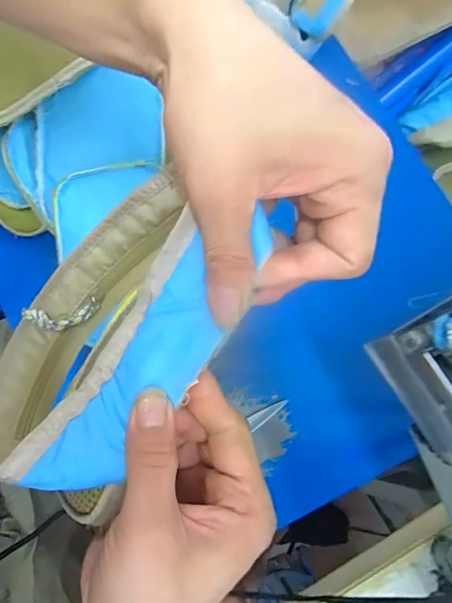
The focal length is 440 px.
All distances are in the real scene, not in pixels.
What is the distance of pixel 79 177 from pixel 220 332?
13.72 inches

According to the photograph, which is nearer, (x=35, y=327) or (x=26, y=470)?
(x=26, y=470)

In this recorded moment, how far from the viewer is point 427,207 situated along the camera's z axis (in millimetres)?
685

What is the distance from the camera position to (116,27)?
0.627 ft

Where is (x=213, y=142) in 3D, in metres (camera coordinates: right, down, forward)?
(-0.009, -0.061, 0.184)

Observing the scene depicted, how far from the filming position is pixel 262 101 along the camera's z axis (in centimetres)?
18.3

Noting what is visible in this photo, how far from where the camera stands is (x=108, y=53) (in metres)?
0.21

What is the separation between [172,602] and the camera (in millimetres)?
170

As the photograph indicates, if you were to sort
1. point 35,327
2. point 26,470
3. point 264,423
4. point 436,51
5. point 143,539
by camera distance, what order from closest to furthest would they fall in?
point 143,539 → point 26,470 → point 35,327 → point 264,423 → point 436,51

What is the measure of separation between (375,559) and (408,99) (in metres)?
0.71

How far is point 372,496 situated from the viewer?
71.2 centimetres

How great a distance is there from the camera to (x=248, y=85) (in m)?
0.18

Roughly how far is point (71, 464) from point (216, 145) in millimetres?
156

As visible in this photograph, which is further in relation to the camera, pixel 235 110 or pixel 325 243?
pixel 325 243

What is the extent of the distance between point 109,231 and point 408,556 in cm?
39.1

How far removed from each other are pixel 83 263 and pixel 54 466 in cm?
17.0

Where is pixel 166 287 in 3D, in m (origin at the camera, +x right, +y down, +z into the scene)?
(-0.034, -0.005, 0.223)

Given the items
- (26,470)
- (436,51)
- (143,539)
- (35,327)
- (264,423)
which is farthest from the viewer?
(436,51)

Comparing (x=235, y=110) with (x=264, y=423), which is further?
(x=264, y=423)

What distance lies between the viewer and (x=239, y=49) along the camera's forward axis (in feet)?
0.60

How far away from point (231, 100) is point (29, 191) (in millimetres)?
357

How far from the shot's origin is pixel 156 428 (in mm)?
199

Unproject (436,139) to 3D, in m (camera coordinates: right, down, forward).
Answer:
(0.293, -0.236, 0.799)
